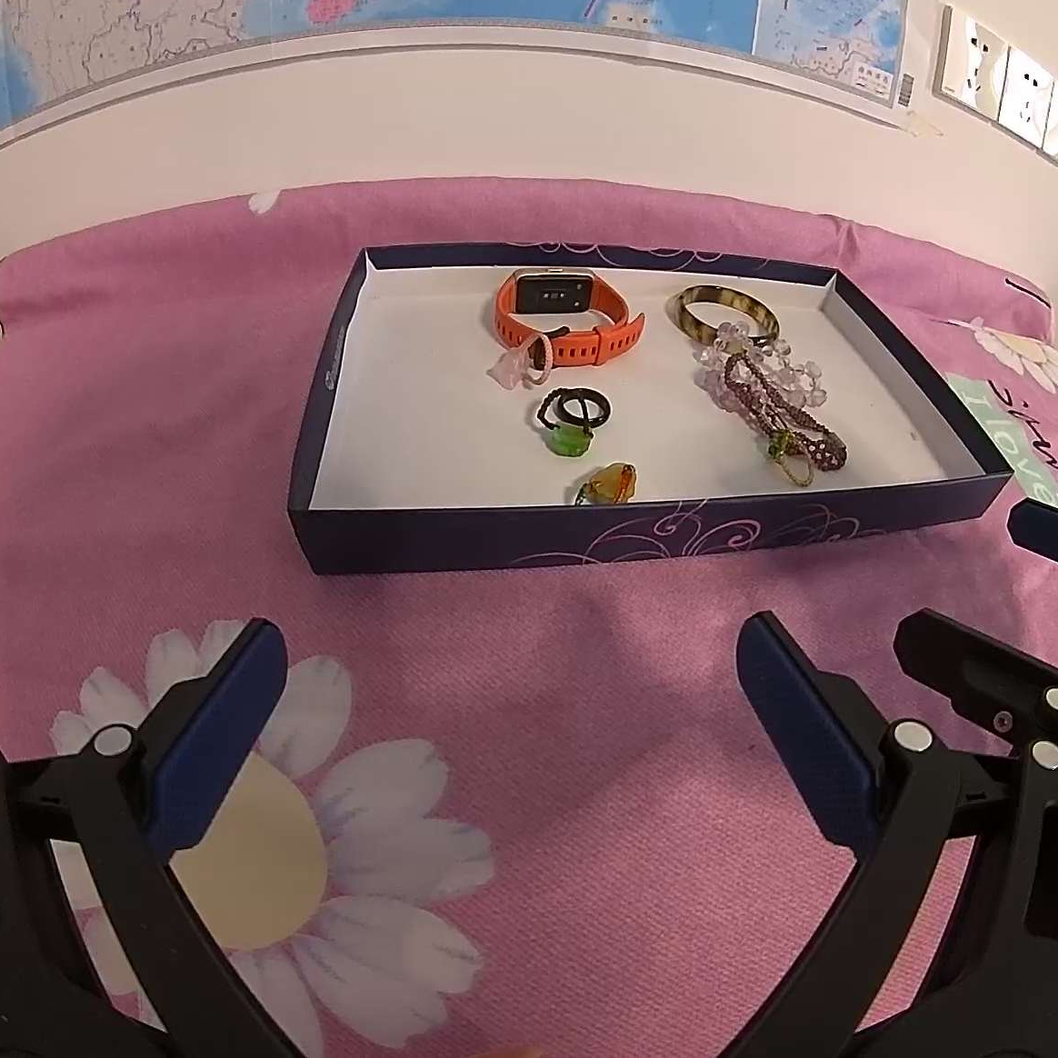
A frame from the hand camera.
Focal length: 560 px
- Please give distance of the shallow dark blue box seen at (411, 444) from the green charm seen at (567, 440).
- 0.060 meters
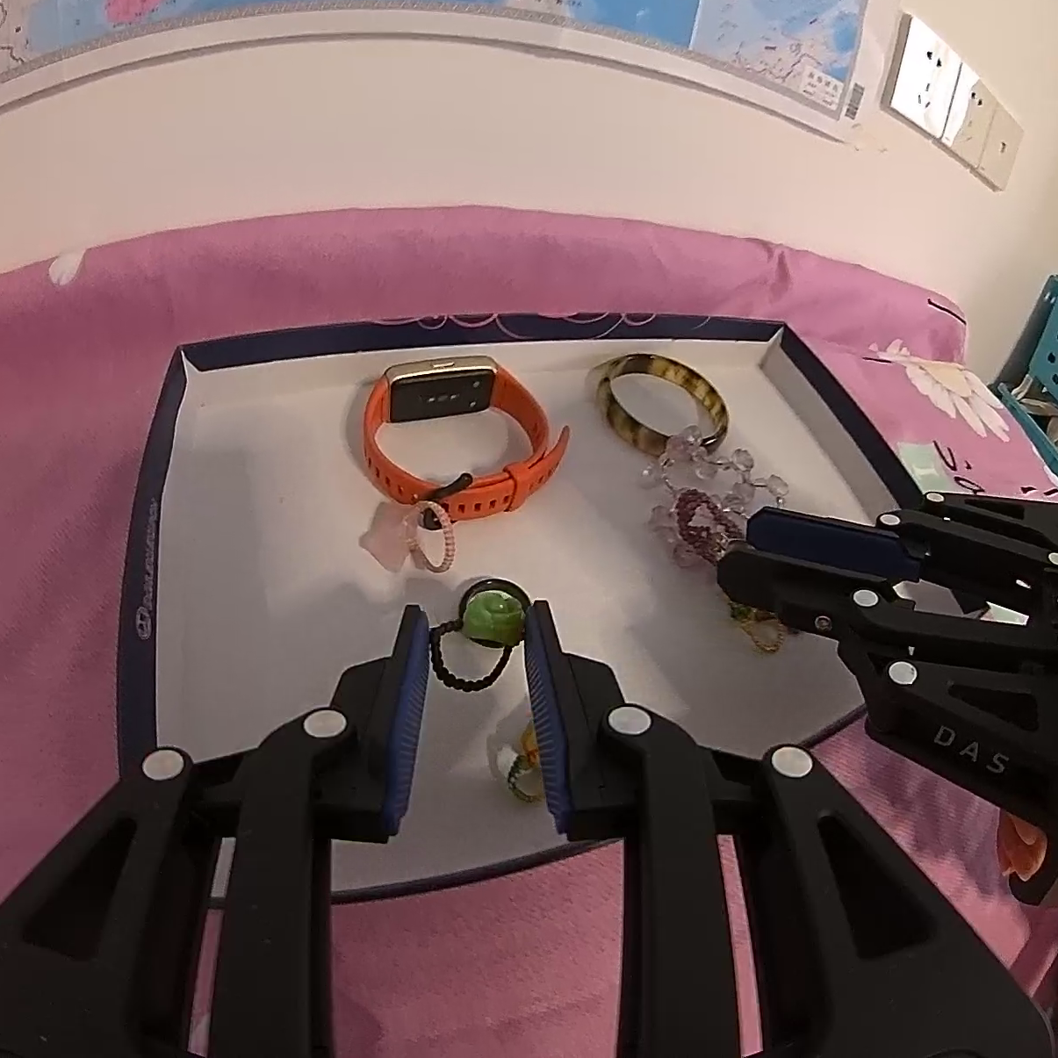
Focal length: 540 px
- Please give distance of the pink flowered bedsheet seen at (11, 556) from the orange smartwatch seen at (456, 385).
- 0.186 meters
